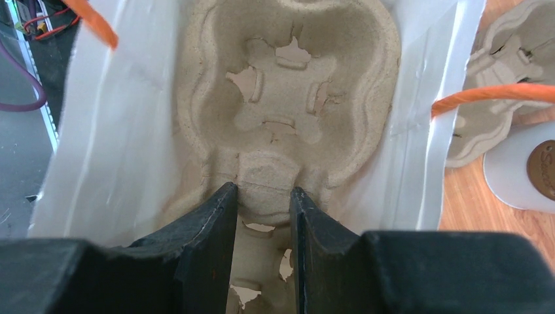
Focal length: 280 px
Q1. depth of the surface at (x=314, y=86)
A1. About 6.8 inches from the camera.

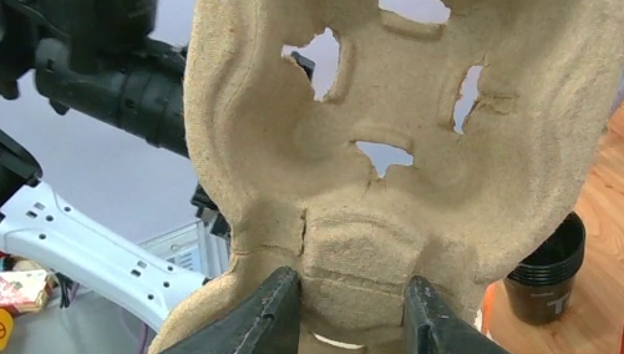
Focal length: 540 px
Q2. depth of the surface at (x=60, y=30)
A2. About 11.6 inches from the camera.

